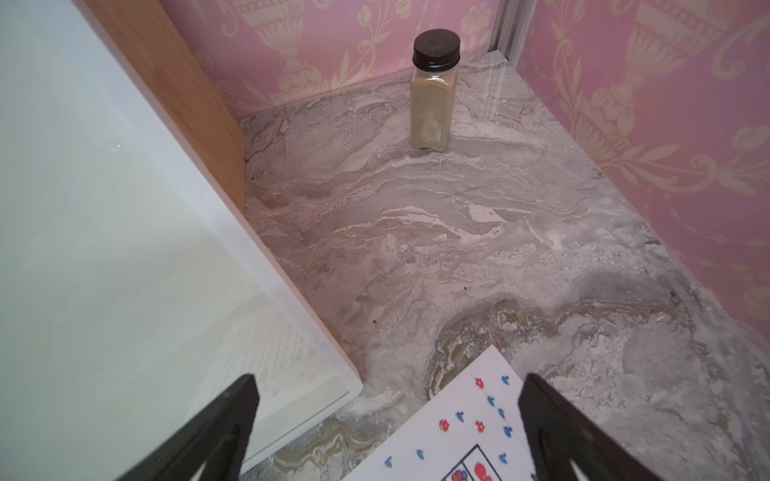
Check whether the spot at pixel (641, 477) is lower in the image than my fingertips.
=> Yes
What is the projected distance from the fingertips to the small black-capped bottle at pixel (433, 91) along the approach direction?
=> 0.233 m
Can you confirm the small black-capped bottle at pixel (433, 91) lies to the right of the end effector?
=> Yes
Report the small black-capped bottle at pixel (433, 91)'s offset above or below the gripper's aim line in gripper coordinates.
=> 0.088 m up
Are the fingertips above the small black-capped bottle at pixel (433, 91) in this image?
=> No
